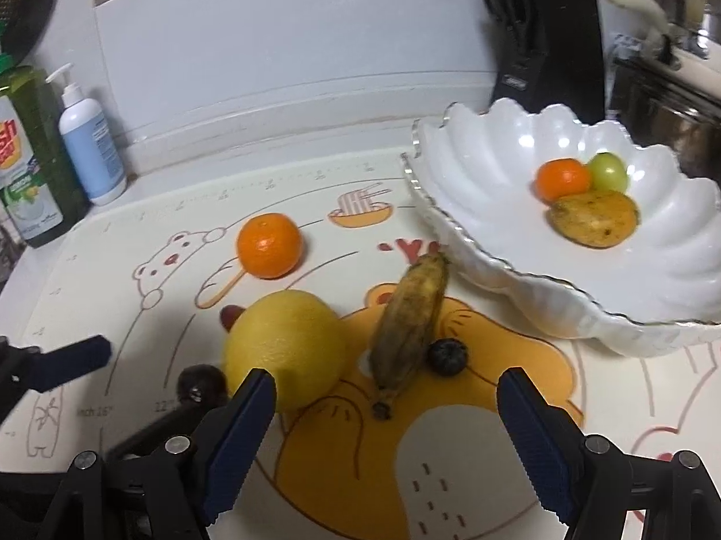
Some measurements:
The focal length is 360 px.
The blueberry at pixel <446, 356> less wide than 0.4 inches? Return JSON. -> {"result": false}
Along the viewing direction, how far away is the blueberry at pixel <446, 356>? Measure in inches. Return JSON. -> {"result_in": 6.9}
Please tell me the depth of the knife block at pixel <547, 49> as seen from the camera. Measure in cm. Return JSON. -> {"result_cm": 31.1}
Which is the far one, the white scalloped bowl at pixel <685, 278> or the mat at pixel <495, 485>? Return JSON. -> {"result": "white scalloped bowl"}
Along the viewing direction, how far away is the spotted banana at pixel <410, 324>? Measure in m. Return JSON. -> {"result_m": 0.176}
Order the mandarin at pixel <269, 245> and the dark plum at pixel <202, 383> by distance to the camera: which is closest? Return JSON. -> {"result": "dark plum"}
